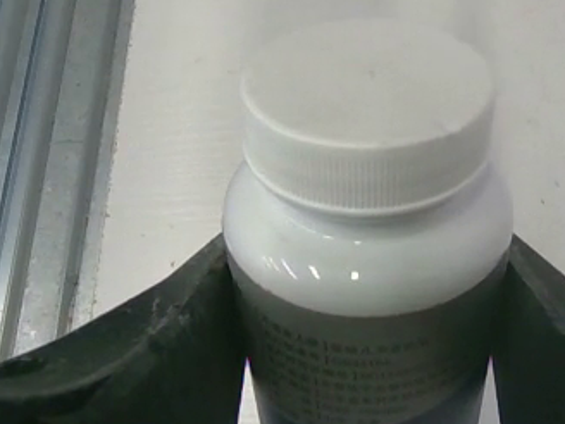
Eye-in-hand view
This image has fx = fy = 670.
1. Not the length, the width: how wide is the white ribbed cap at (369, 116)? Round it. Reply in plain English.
Just about 3cm.
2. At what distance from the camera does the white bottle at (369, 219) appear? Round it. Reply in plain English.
It's 9cm away.
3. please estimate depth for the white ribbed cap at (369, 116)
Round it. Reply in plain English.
9cm from the camera.
